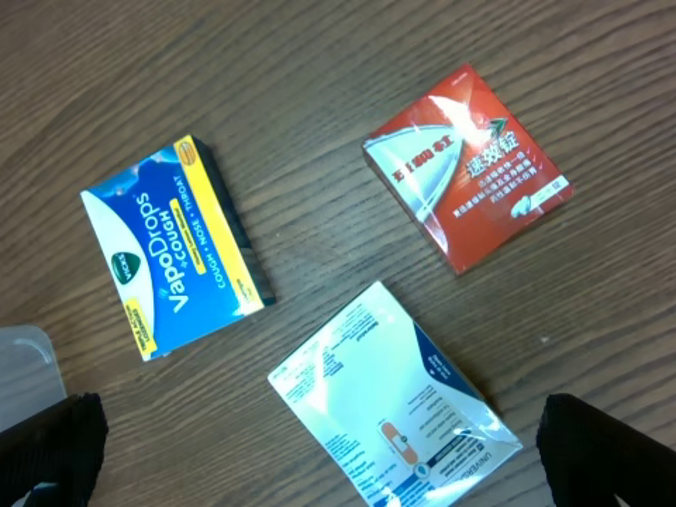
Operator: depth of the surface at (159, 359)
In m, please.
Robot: 0.291 meters
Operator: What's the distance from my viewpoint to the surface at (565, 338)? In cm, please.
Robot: 25.8 centimeters
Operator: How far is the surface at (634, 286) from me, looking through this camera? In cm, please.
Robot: 25.4 centimeters
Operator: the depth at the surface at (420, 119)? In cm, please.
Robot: 24.4 centimeters
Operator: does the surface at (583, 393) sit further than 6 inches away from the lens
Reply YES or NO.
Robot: YES
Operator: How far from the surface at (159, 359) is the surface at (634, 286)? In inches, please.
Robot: 11.1 inches
